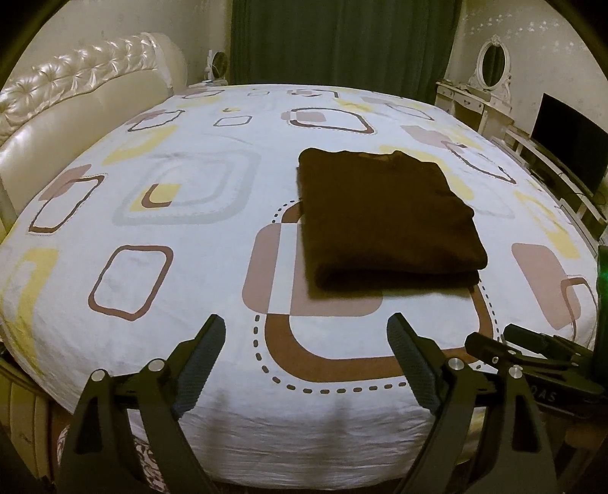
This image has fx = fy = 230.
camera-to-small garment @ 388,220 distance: 8.3 inches
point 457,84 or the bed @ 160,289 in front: The bed @ 160,289
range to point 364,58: 75.5 inches
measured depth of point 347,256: 7.2 inches
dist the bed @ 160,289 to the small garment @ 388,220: 9.0 inches
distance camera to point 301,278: 8.2 inches
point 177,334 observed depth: 6.4 inches
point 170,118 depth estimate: 25.9 inches
